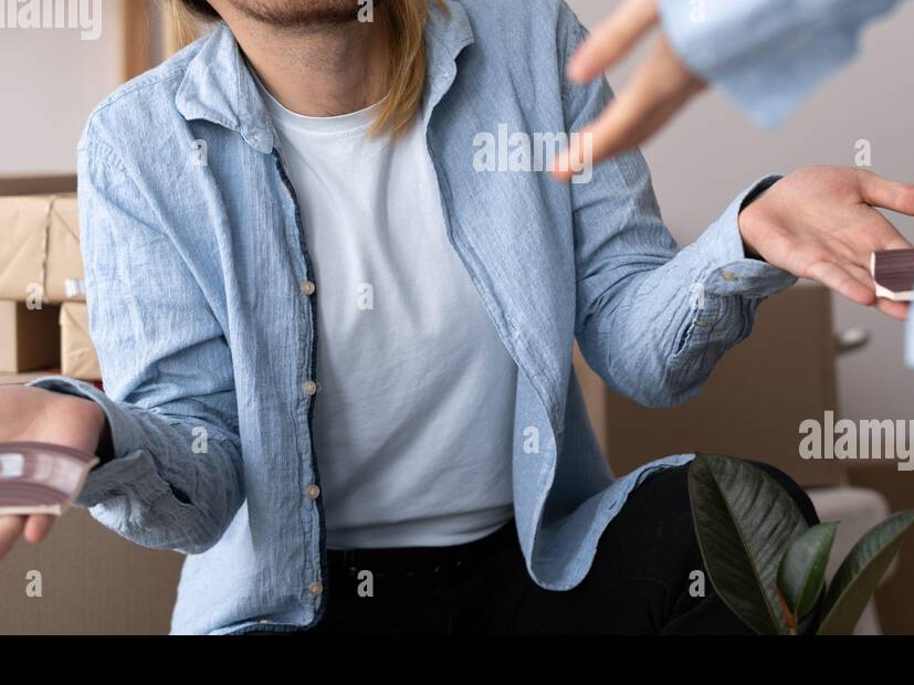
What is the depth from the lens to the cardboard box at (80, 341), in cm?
174.2
